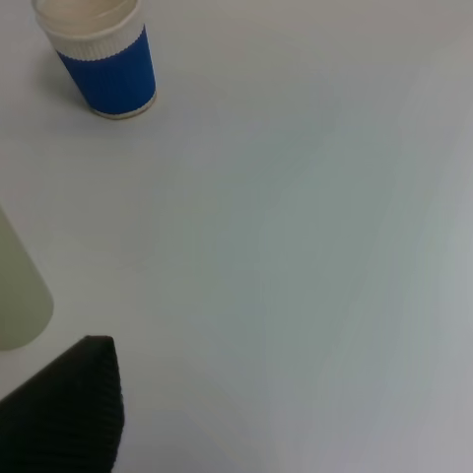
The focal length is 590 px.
[request] Tell me how to nudge the arm so it's aiming right at the blue-sleeved cup at (x=101, y=53).
[reply] Left by 14.9 centimeters, up by 3.4 centimeters.
[request] Along the gripper's forward direction, how far do the fingertips have left to the pale green cup at (x=13, y=287)?
[reply] ~20.8 centimeters.
[request] How much do the fingers need to go left or right to get in line with the pale green cup at (x=13, y=287)?
[reply] Left by 17.2 centimeters.
[request] How far is it, along the gripper's heading, from the fingertips to the blue-sleeved cup at (x=101, y=53)?
[reply] ~34.2 centimeters.
